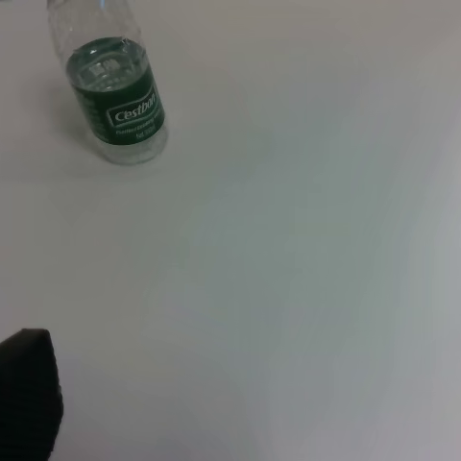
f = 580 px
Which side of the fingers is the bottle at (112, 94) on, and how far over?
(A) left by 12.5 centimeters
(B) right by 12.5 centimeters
A
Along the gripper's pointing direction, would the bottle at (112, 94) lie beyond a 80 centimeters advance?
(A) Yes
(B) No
B
